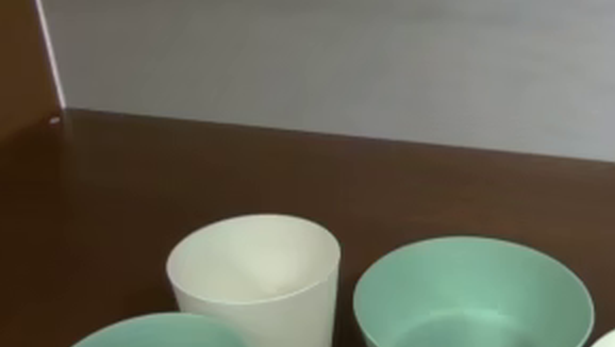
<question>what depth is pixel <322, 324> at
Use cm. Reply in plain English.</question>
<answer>Pixel <322, 324> has a depth from the camera of 32 cm.</answer>
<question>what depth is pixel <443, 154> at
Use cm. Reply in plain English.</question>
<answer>Pixel <443, 154> has a depth from the camera of 62 cm.</answer>
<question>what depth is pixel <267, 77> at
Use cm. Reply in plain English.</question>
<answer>Pixel <267, 77> has a depth from the camera of 68 cm.</answer>
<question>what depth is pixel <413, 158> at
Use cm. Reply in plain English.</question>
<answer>Pixel <413, 158> has a depth from the camera of 61 cm.</answer>
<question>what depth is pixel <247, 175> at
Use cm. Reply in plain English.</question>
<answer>Pixel <247, 175> has a depth from the camera of 60 cm.</answer>
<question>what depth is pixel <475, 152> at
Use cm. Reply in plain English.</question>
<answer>Pixel <475, 152> has a depth from the camera of 62 cm.</answer>
